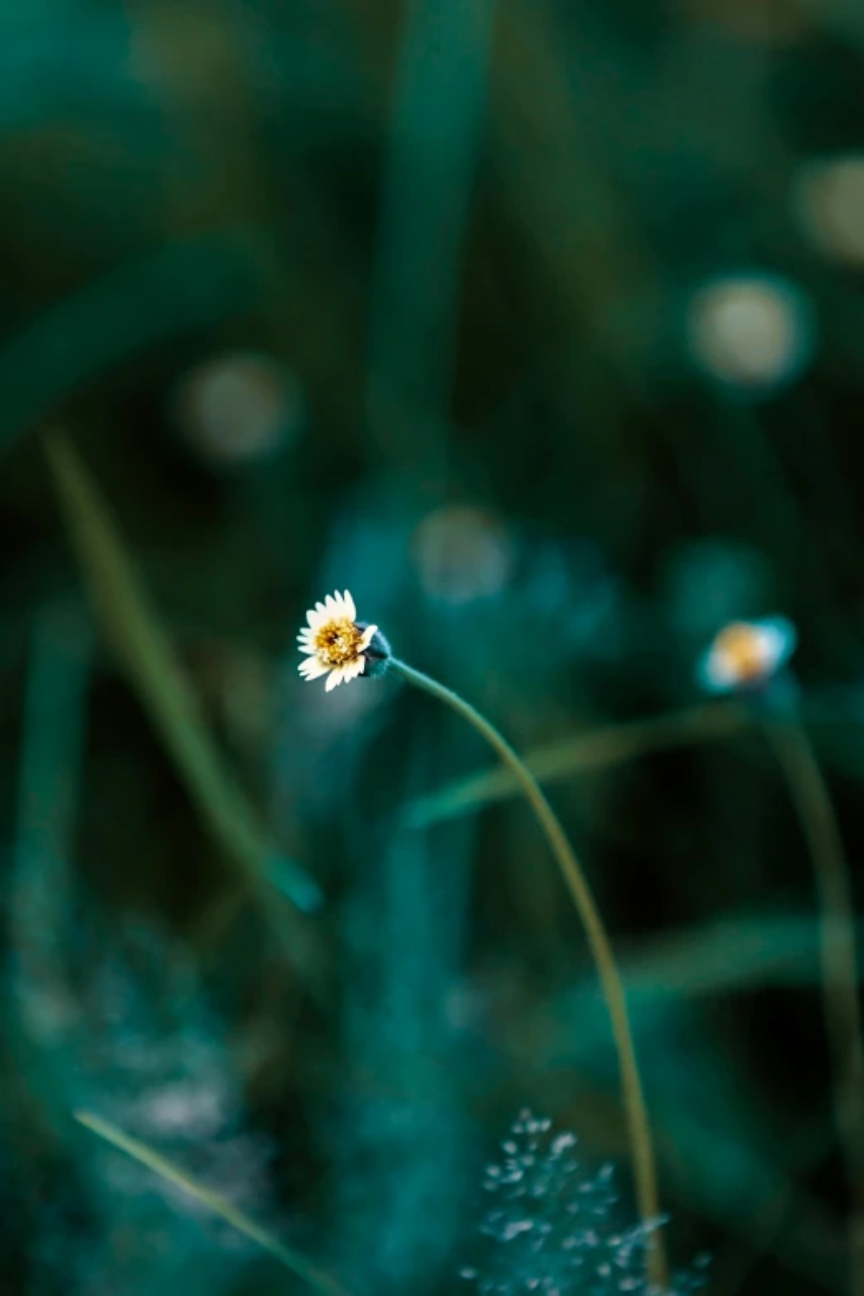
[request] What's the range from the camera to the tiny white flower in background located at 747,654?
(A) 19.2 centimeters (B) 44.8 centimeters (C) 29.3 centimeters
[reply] C
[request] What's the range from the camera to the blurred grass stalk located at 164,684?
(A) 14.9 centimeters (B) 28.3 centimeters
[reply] B
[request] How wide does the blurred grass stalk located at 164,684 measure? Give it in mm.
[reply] 6 millimeters
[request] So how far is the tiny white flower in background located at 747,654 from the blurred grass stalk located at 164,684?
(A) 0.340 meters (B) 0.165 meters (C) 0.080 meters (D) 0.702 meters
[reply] C
